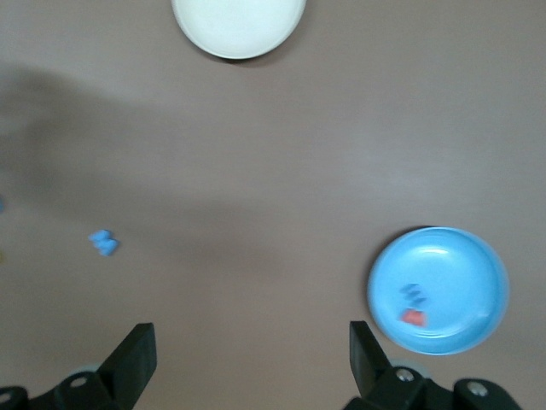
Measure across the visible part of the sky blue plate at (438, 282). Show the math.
Physical size ≈ 19.4 cm
Edges: (438, 227), (438, 354)
Size in pixels = 354 - 227 = 127 px
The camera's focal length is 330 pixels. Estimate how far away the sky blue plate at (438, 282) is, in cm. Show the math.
Distance from the camera = focal length * physical size / size in pixels = 330 * 19.4 / 127 = 50.4 cm
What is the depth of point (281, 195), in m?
0.524
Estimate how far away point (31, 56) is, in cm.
53.8
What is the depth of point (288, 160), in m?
0.520
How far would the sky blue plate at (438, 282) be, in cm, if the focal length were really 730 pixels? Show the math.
Distance from the camera = focal length * physical size / size in pixels = 730 * 19.4 / 127 = 111.5 cm
